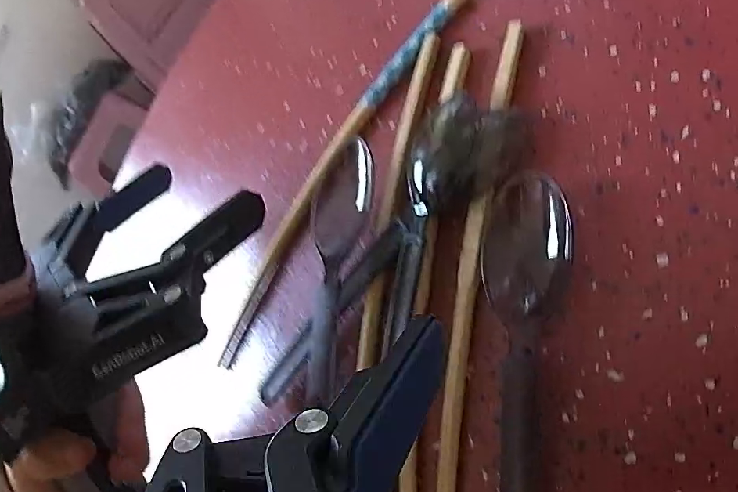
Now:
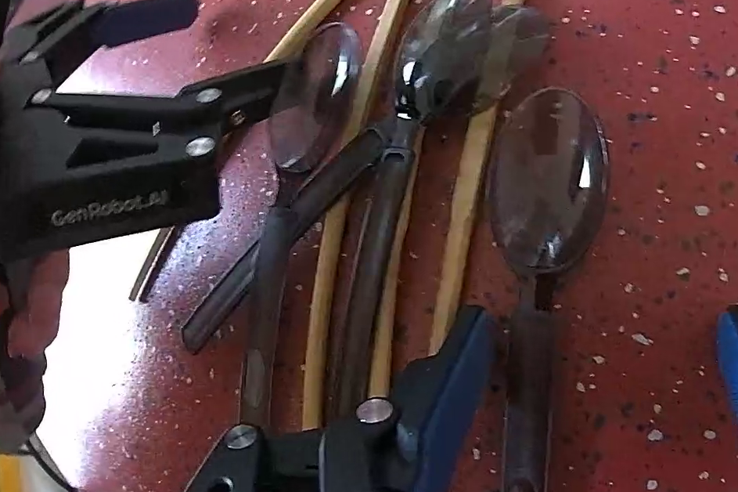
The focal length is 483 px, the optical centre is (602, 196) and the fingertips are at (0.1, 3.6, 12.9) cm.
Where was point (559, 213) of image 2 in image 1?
[534, 274]
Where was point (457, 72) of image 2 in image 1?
[456, 170]
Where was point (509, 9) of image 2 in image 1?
[494, 112]
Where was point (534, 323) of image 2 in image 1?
[520, 366]
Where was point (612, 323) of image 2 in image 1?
[589, 363]
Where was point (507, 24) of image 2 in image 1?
[488, 124]
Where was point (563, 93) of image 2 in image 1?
[530, 177]
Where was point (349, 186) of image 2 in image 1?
[382, 267]
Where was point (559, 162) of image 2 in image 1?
[533, 232]
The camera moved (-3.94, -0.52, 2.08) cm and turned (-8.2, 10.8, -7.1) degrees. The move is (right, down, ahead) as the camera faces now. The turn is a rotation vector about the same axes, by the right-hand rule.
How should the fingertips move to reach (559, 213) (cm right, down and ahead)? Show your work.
Same point in image 1: (534, 274)
Lens distortion: small
Without the rotation = (534, 274) rotated by (8.2, -10.8, 7.1) degrees = (434, 191)
Shift in x = 434 - 559 = -125 px
Pixels from centre = 434 - 602 = -168 px
Depth = (focal length * move right - pixels from centre * move ahead) / shift = (483 * (-3.94) - (-168) * 2.08) / (-125) = (-1903.02 - (-349.44)) / (-125) = -1553.58 / (-125) = 12.4 cm
Right of the camera = (x - centre x) * depth / focal length = (559 - 602) * 12.4 / 483 = -1.1 cm
Down from the camera = (y - centre y) * depth / focal length = (213 - 196) * 12.4 / 483 = 0.4 cm
From the fingertips = (right, down, depth) - fingertips = (-1.1, 0.4, 12.4) - (0.1, 3.6, 12.9) = (-1.2, -3.2, -0.5) cm
Would the fingertips close on that exact spot? no
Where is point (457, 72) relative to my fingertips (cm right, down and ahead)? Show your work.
Same point in image 1: (456, 170)
Lens distortion: small
Without the rotation = (456, 170) rotated by (8.2, -10.8, 7.1) degrees = (354, 69)
Shift in x = 354 - 457 = -103 px
Pixels from centre = 354 - 602 = -248 px
Depth = (focal length * move right - pixels from centre * move ahead) / shift = (483 * (-3.94) - (-248) * 2.08) / (-103) = (-1903.02 - (-515.84)) / (-103) = -1387.18 / (-103) = 13.5 cm
Right of the camera ~ -4.3 cm
Down from the camera ~ -3.6 cm
From the fingertips = (right, down, depth) - fingertips = (-4.3, -3.6, 13.5) - (0.1, 3.6, 12.9) = (-4.4, -7.2, 0.6) cm
Would the fingertips close on that exact spot? no
